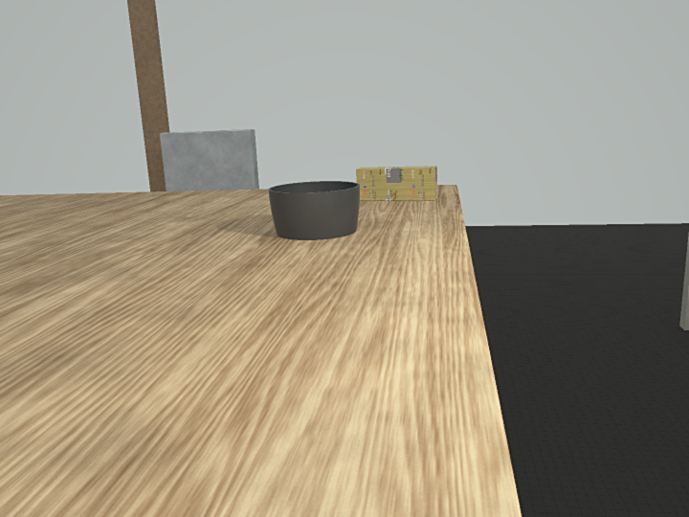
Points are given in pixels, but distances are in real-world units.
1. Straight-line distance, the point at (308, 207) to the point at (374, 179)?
267 mm
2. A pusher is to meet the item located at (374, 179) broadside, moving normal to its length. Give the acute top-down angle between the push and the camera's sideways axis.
74 deg
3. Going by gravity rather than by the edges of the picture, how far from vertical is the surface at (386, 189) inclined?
0 deg
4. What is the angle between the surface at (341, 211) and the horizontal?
84 deg
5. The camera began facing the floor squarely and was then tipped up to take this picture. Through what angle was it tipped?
76 deg
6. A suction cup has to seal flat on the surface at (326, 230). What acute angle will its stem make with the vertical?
80 deg
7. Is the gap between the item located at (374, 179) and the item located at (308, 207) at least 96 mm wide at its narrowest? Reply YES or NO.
YES
